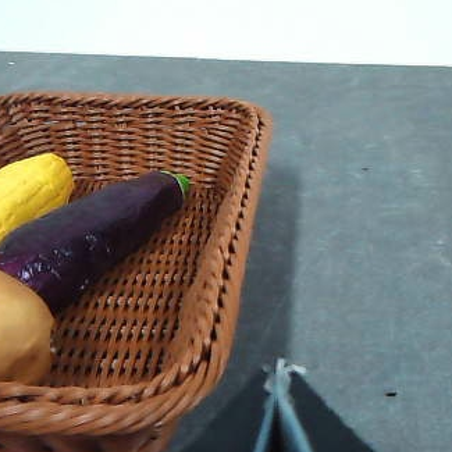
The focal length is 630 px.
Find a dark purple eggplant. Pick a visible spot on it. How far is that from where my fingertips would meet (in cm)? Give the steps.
Where the fingertips would meet: at (288, 411), depth ≈ 12.3 cm
Dark purple eggplant: at (64, 249), depth ≈ 29.8 cm
Forward = object depth − fingertip depth = 29.8 − 12.3 = 17.5 cm
Right of the fingertips ≈ -10.5 cm
Down from the fingertips ≈ -3.5 cm
Total distance = √(forward² + right² + down²) = √(17.5² + (-10.5)² + (-3.5)²) = 20.7 cm
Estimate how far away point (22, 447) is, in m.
0.232
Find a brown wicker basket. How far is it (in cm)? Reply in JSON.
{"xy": [143, 342], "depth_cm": 30.1}
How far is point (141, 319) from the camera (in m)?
0.314
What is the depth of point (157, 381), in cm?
20.7
